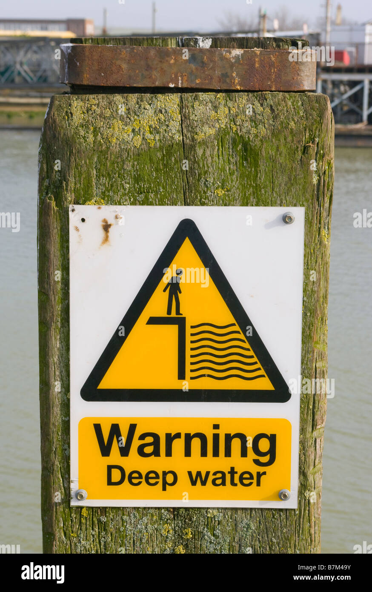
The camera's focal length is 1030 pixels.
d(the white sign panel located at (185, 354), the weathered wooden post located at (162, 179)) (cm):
18.9
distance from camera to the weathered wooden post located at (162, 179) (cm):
110.0
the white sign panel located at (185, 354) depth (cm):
111.0
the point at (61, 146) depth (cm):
110.5
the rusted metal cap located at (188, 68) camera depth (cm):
109.8
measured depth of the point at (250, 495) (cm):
113.1
